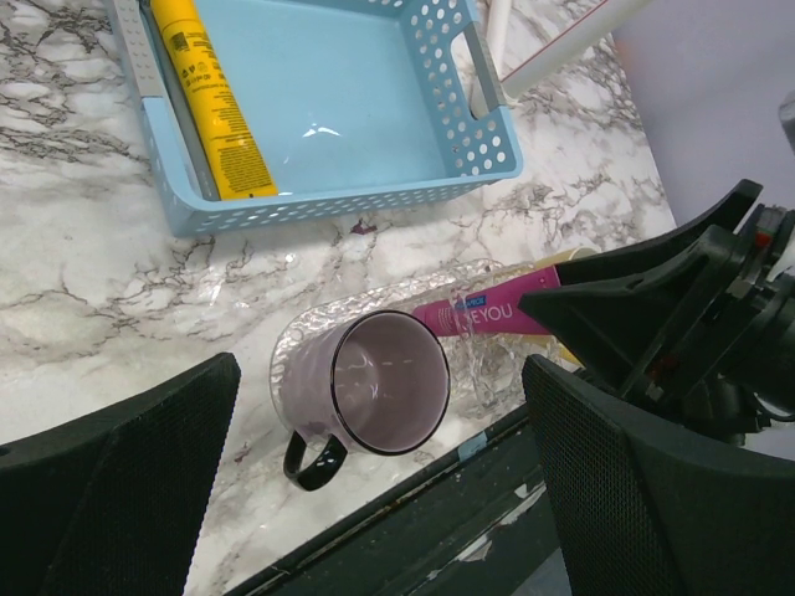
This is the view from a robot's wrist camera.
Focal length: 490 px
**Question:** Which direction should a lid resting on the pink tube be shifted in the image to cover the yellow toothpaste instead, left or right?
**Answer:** Left

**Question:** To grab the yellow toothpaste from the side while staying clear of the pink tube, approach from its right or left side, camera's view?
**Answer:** Left

